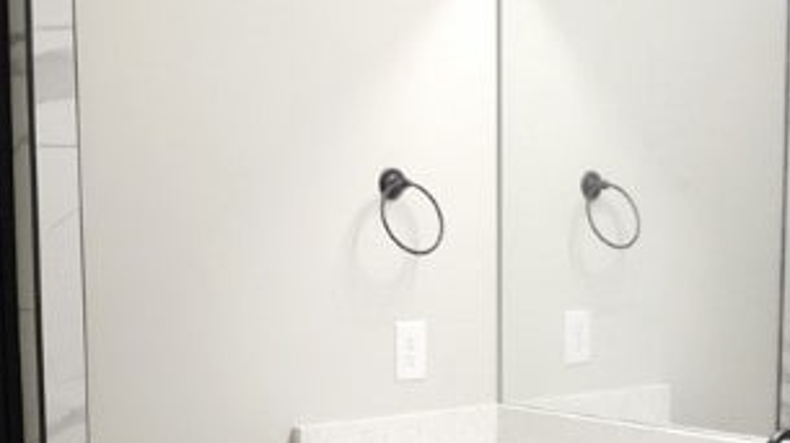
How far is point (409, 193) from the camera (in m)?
3.174
